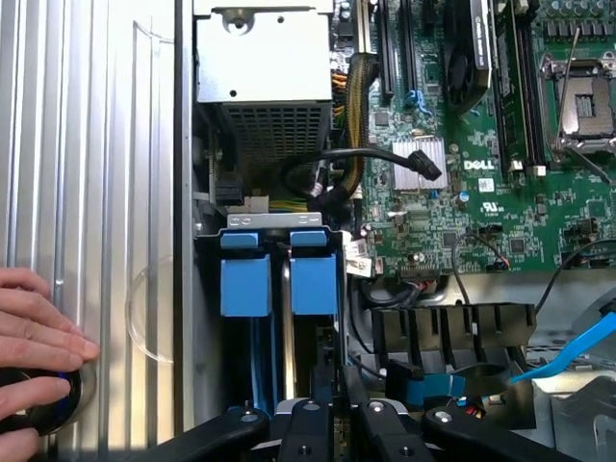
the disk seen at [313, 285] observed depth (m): 0.176
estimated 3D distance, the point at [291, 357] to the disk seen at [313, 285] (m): 0.036
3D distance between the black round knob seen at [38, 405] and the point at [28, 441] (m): 0.024
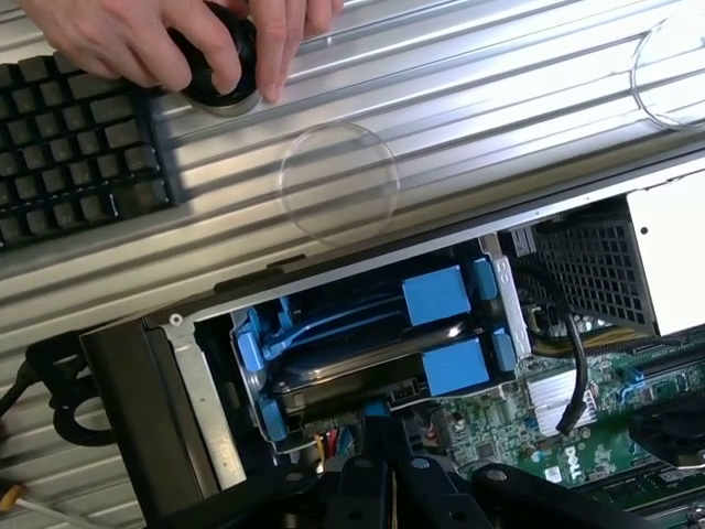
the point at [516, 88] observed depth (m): 0.345
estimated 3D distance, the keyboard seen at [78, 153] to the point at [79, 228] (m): 0.053
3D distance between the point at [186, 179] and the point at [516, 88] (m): 0.271
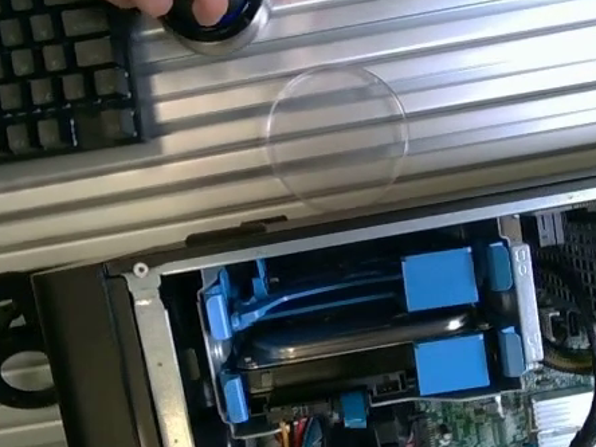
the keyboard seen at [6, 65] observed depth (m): 0.329
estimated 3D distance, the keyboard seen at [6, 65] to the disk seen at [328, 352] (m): 0.272
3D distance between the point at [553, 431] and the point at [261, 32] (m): 0.320
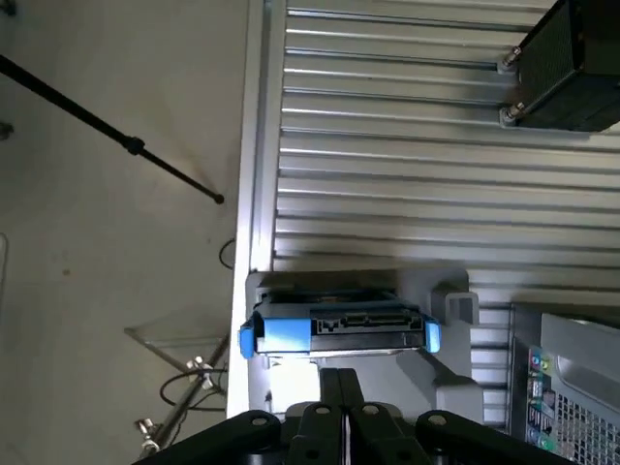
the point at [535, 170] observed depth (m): 0.378
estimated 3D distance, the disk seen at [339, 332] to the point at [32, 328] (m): 1.351
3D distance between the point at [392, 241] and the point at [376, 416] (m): 0.284
